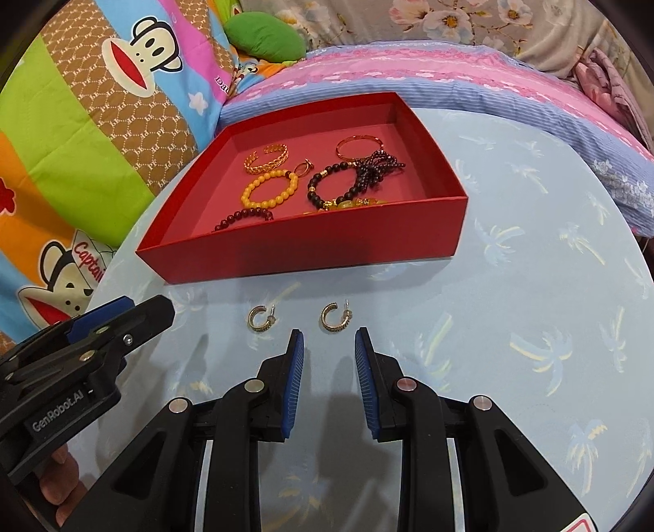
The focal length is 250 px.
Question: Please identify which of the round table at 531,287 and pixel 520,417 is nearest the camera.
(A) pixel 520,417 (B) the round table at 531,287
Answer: (A)

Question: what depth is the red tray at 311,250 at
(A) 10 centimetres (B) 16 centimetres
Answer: (B)

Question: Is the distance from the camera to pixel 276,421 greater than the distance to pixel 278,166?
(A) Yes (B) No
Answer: (B)

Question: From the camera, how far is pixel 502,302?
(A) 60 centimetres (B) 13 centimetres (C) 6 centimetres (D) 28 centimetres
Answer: (B)

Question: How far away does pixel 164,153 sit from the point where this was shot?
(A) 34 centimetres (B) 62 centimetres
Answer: (A)

